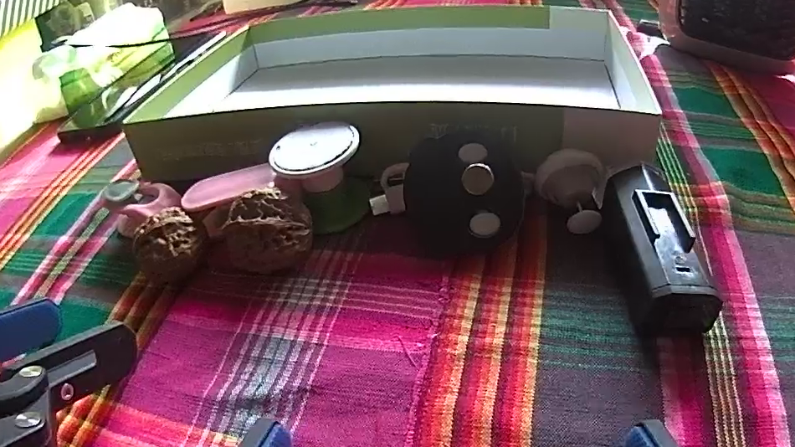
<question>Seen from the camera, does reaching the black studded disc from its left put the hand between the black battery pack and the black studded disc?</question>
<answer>No.</answer>
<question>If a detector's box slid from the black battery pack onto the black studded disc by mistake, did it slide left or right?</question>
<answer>Left.</answer>
